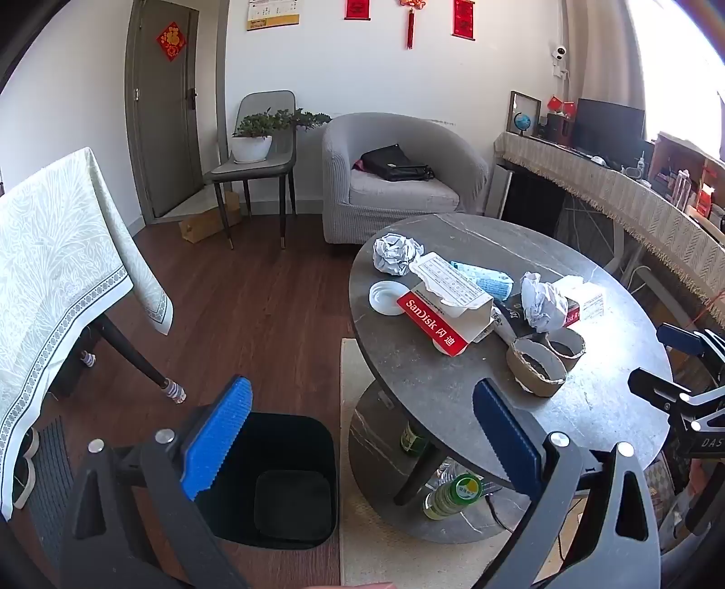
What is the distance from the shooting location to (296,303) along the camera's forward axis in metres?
1.059

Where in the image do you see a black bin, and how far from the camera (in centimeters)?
(281, 475), 55.0 centimeters

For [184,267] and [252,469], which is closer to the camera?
[252,469]

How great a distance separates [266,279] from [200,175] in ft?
6.527

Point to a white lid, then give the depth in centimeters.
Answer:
[385,297], 27.2 centimeters

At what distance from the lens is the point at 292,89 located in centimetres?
123.8

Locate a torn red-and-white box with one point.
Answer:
[444,312]

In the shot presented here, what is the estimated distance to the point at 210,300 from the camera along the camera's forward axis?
41.28 inches

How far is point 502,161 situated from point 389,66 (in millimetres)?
914

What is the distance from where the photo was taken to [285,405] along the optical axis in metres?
0.718

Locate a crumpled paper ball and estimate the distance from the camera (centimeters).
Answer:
(394, 253), 28.7 centimeters

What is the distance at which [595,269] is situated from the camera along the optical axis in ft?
1.213

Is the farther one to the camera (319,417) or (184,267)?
(184,267)

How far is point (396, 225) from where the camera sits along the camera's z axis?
0.410m

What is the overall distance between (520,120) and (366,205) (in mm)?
1216

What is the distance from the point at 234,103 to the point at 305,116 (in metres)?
0.548

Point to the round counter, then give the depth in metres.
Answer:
(453, 389), 0.193 metres

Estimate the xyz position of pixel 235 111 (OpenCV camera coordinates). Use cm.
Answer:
(-75.8, -115.3, 128.4)

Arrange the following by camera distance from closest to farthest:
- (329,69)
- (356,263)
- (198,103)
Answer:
(356,263)
(329,69)
(198,103)

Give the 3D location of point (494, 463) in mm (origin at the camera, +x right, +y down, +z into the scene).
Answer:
(89, 108, 145)

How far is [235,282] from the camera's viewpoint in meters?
1.149

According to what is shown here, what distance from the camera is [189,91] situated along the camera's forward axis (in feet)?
5.396
